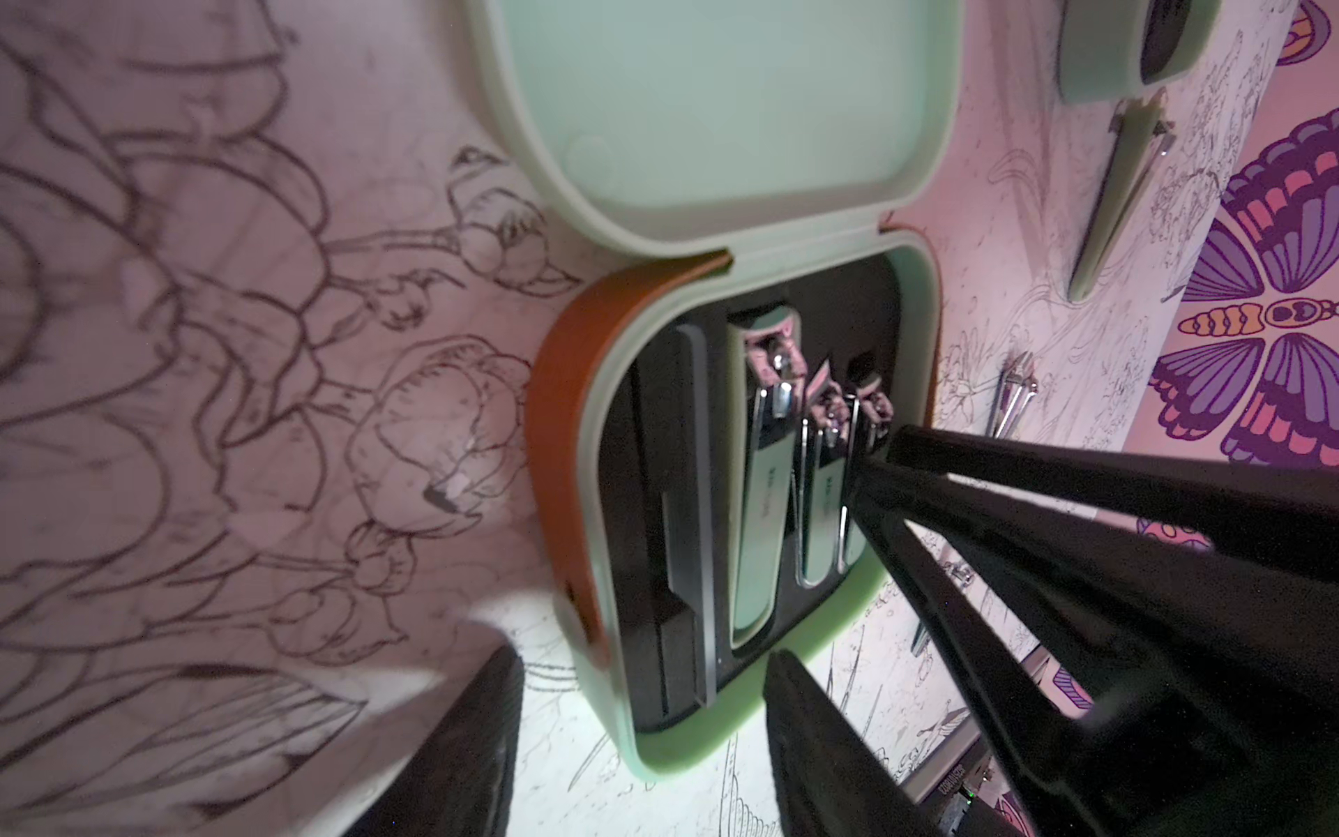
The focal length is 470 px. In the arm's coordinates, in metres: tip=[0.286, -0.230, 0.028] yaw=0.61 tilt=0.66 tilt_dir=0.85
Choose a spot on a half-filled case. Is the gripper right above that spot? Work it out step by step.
Half-filled case: pixel (727, 134)
Going straight down, the gripper lands at: (635, 663)
Error right in the picture ≈ 0.018 m
Error up in the picture ≈ 0.094 m
Picture right, in the arm's axes = (cos(yaw), sin(yaw)) = (cos(0.61), sin(0.61)) = (0.820, 0.573)
Picture up, in the arm's axes = (-sin(yaw), cos(yaw)) = (-0.573, 0.820)
Move = error right × picture right + error up × picture up = 0.018 × (0.820, 0.573) + 0.094 × (-0.573, 0.820) = (-0.039, 0.087) m
New position = tip + move = (0.286, -0.230) + (-0.039, 0.087) = (0.247, -0.143) m
Length of the move = √((-0.039)² + 0.087²) = 0.095 m
Lined up (within 0.02 m)? 0.095 ≥ 0.02, so no
